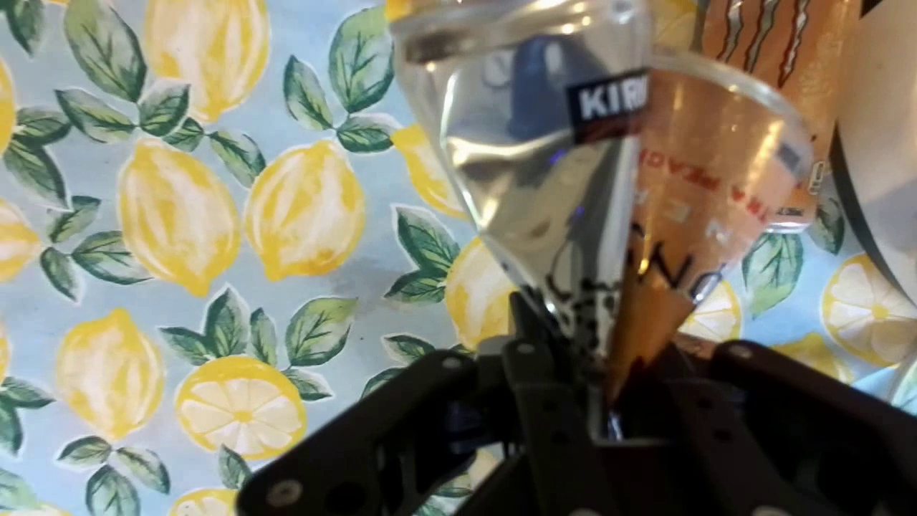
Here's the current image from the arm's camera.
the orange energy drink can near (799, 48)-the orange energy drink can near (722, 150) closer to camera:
orange energy drink can near (722, 150)
